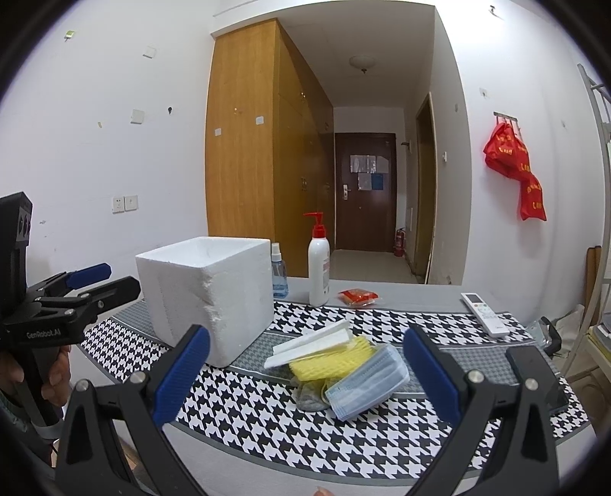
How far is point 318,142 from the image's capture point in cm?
258.7

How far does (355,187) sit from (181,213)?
9.785 feet

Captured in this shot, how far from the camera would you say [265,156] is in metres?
1.461

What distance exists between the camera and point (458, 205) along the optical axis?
4.288 ft

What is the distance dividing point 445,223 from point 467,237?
18.83 inches

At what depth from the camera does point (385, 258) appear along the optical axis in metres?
3.474

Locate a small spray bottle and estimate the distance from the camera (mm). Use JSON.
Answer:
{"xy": [279, 273], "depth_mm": 542}

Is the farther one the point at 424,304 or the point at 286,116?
the point at 286,116

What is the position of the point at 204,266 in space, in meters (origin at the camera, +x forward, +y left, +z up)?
(0.259, 0.119, -0.009)

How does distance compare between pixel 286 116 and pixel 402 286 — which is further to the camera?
pixel 286 116

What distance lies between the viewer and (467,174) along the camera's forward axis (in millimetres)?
1100

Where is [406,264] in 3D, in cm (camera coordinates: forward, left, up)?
(318.0, -145.3, -7.8)

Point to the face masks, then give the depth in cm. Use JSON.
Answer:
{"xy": [369, 382], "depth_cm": 21.6}

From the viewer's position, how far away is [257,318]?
0.381 metres

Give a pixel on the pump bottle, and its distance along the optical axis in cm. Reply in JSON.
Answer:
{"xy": [319, 267], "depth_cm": 47.5}

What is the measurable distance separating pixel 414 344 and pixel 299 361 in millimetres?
211

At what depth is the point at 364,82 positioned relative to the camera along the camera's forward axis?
2.396 meters

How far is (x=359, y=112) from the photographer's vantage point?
3.357 metres

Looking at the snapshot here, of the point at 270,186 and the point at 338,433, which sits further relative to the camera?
the point at 270,186

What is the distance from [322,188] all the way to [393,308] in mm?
2697

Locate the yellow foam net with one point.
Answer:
(330,361)
